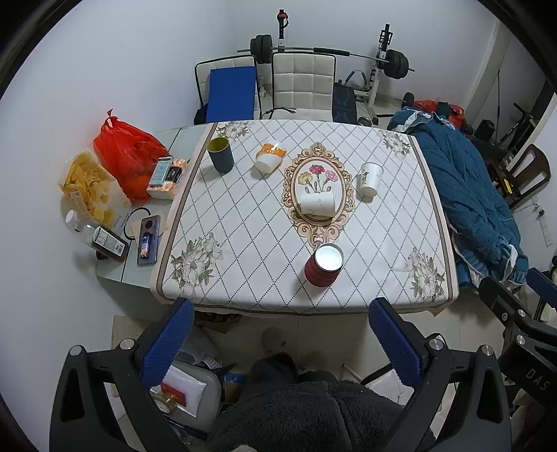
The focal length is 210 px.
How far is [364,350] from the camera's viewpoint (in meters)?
1.07

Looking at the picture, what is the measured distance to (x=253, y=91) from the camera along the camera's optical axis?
1086 mm

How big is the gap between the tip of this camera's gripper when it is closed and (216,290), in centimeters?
43.2

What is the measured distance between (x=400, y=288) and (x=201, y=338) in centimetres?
101.0

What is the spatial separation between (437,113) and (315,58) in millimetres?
1746

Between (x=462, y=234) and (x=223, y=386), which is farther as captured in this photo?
(x=462, y=234)

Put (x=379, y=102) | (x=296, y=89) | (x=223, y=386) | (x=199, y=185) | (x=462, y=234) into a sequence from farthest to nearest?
(x=379, y=102) → (x=296, y=89) → (x=462, y=234) → (x=223, y=386) → (x=199, y=185)

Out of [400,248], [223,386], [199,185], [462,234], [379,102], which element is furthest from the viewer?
[379,102]

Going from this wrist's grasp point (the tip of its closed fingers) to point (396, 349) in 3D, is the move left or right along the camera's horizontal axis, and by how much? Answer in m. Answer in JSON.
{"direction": "right", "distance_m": 0.052}

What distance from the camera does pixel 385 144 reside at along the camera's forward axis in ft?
2.38

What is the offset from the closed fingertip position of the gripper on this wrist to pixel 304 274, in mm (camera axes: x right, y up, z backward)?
(62, -59, -398)

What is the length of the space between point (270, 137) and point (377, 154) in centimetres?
40.7

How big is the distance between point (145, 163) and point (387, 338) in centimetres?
79.2

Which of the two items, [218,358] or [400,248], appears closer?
[400,248]

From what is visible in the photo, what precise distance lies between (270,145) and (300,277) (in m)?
0.41

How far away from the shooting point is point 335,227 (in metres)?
0.58

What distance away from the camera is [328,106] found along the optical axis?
4.152 ft

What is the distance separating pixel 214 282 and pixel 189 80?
127.5 centimetres

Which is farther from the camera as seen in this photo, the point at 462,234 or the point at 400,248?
the point at 462,234

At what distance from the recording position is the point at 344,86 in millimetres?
1845

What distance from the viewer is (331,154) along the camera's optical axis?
69.8 centimetres

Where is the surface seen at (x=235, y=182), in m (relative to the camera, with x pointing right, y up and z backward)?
(-0.140, 0.172, -0.657)

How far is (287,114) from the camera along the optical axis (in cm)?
128.4

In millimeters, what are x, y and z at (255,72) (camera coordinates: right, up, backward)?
(-149, 1016, -1027)

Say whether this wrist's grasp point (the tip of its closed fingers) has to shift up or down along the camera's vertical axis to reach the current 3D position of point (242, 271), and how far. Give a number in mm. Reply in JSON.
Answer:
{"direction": "down", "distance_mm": 53}

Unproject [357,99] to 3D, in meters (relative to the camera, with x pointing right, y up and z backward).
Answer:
(0.939, 1.670, -2.085)

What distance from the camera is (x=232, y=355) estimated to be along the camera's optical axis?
107.6 centimetres
